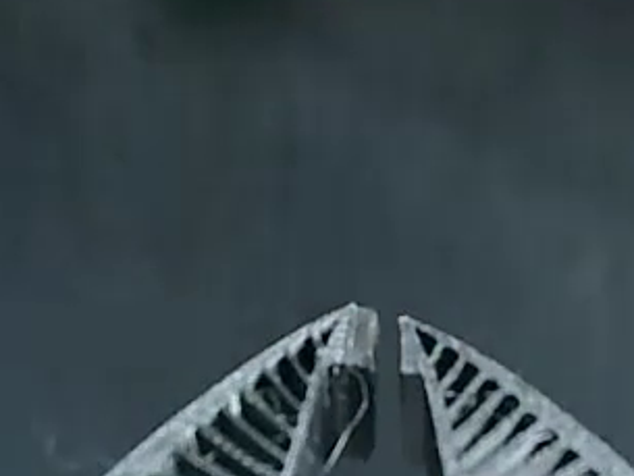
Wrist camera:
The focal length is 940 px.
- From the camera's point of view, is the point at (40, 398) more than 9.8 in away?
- yes
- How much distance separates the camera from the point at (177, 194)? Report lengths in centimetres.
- Its depth is about 34.3 cm.
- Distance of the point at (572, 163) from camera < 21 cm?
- no
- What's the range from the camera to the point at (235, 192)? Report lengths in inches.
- 13.6 in, roughly.
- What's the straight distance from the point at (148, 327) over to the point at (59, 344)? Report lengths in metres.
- 0.028 m
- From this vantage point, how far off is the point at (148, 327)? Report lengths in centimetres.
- Depth: 32.8 cm.
